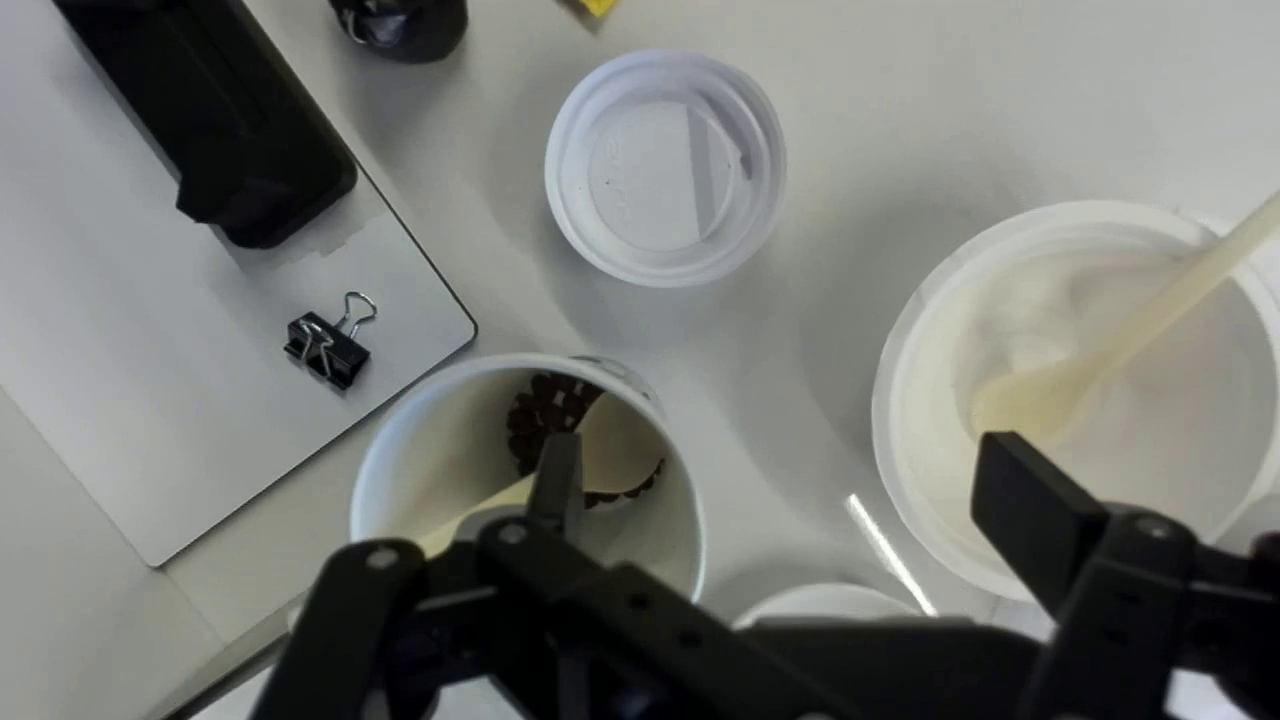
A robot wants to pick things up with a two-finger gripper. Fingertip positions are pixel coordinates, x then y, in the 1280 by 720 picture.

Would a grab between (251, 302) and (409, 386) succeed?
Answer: Yes

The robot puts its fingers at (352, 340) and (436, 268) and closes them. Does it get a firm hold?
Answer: No

